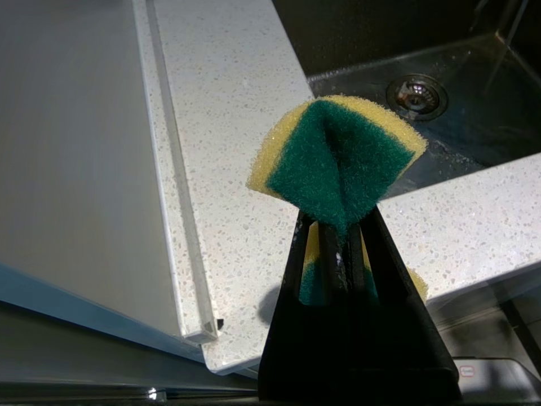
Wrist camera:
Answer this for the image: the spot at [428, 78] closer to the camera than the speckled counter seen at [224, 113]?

No

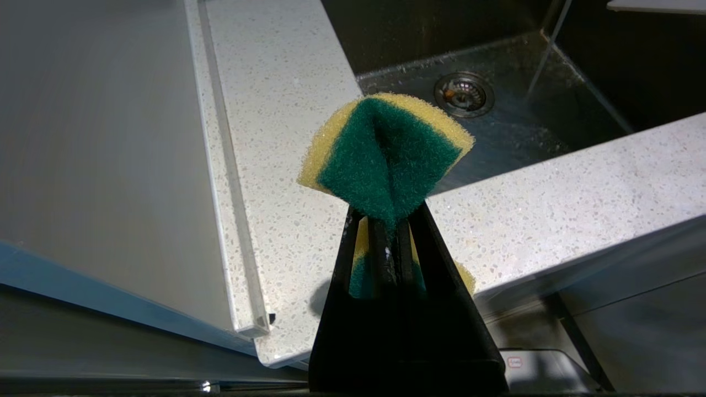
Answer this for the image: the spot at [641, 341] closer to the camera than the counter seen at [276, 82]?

No

